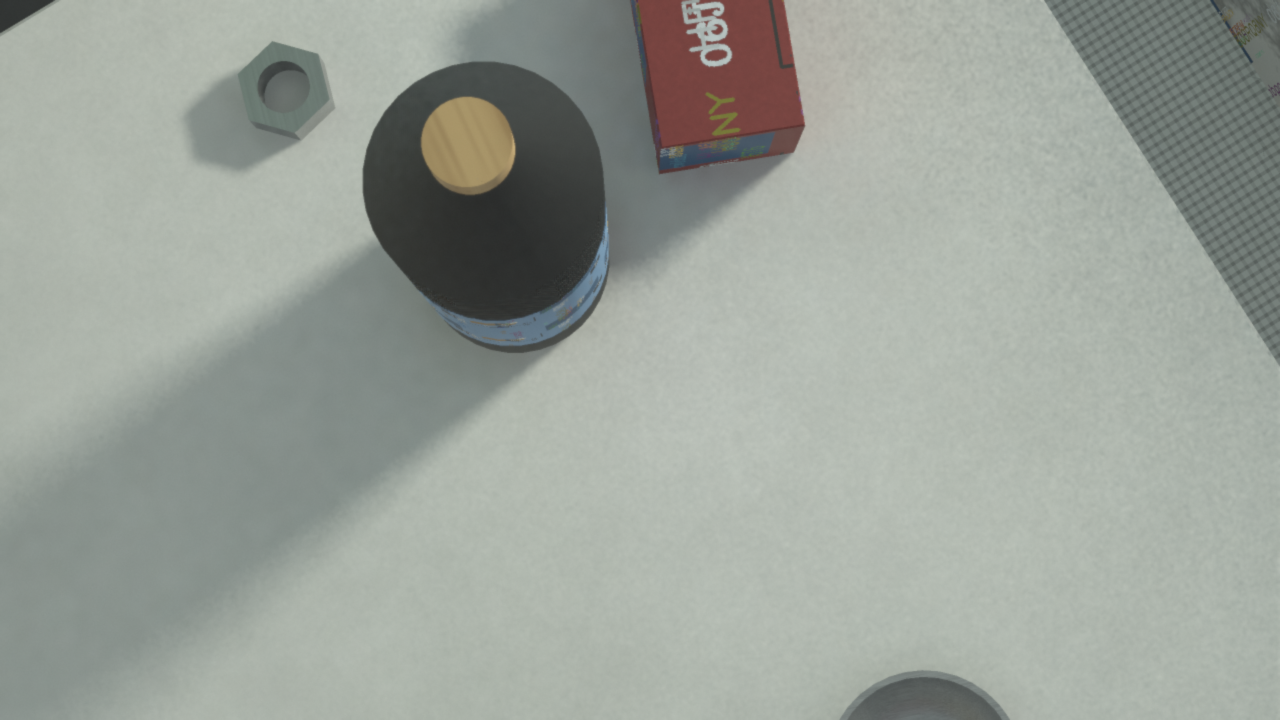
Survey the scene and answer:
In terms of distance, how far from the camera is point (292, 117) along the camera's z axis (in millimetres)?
1025

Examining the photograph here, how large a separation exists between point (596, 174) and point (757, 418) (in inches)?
10.19

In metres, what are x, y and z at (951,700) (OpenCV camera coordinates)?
(0.142, 0.156, 1.015)

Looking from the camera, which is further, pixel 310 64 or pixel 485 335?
pixel 310 64

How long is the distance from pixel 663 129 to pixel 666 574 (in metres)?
0.21

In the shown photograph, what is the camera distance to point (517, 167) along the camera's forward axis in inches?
29.74

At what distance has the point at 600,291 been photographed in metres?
1.01

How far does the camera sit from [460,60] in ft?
3.44

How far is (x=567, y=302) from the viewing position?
90.9 cm

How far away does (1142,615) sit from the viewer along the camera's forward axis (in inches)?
40.50

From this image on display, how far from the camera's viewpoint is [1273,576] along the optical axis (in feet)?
3.38

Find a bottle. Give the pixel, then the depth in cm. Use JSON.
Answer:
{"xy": [492, 203], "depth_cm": 75.8}

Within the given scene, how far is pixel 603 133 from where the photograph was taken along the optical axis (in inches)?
41.16

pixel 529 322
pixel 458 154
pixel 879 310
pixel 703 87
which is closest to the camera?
pixel 458 154

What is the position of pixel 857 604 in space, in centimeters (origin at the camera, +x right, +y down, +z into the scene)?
(10.1, 11.3, 102.9)

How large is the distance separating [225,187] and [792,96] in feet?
0.89

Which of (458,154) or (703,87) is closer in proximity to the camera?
(458,154)

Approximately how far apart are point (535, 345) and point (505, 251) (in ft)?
0.76
